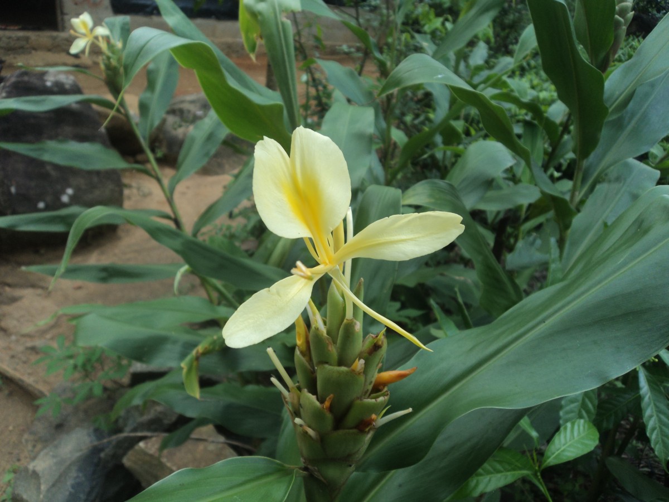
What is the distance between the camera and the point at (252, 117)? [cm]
45.0 centimeters
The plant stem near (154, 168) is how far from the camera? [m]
0.721 meters
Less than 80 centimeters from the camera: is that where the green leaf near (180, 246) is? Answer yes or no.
yes
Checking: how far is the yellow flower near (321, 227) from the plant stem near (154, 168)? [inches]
19.9 inches
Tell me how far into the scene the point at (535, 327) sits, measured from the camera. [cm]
35.0 centimeters
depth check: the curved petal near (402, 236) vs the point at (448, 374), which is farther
the point at (448, 374)
